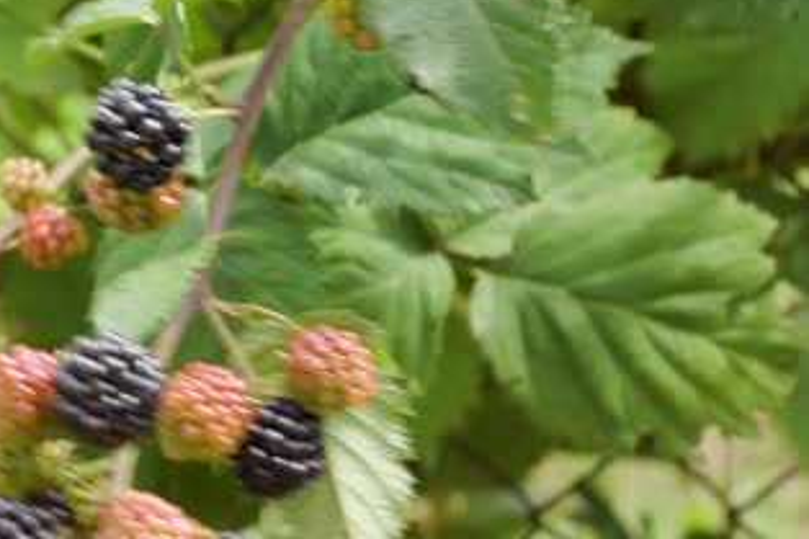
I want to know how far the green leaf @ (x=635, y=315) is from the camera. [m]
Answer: Close to 0.612 metres.
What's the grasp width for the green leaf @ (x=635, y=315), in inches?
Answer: The green leaf @ (x=635, y=315): about 2.2 inches.
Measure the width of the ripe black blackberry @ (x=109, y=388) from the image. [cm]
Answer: Roughly 1.7 centimetres.
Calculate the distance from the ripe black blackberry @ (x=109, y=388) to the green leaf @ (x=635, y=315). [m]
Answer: About 0.188 metres.
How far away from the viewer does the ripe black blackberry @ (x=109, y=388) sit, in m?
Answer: Approximately 0.458 metres.
